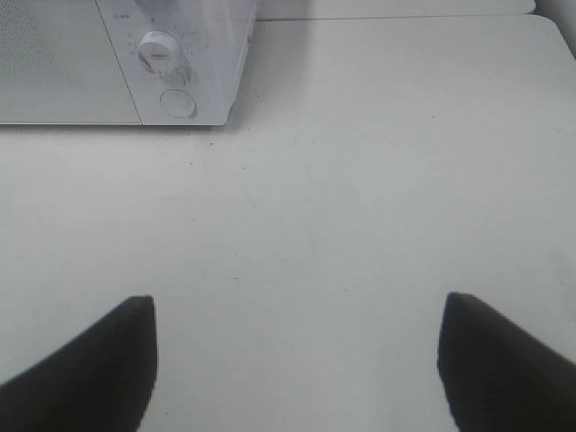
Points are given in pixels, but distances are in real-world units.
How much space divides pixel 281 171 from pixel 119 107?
0.604ft

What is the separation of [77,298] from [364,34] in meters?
0.475

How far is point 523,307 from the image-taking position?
1.252 ft

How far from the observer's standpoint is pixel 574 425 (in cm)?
6.9

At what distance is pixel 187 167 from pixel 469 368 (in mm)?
440

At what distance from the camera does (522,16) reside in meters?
0.652

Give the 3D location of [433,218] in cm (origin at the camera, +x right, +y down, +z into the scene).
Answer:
(13.1, 0.3, 44.4)

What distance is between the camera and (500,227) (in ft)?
1.417

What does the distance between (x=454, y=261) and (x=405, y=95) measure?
0.754ft

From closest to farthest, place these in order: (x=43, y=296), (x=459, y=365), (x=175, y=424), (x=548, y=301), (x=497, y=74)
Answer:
(x=459, y=365)
(x=175, y=424)
(x=548, y=301)
(x=43, y=296)
(x=497, y=74)

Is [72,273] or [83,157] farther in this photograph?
[83,157]

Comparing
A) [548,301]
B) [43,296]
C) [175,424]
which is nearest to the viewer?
[175,424]

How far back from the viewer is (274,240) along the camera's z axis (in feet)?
1.450

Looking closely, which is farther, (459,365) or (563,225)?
(563,225)

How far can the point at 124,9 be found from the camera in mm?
434

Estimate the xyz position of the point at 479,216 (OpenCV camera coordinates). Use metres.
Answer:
(0.171, 0.000, 0.442)

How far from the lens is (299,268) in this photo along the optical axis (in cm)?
42.0

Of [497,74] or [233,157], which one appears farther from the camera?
[497,74]

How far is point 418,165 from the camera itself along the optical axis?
0.488m

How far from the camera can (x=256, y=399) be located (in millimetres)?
353

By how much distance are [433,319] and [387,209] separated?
0.375 ft

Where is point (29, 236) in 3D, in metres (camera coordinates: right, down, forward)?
(-0.239, 0.019, 0.467)

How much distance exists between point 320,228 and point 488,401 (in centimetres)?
35.1
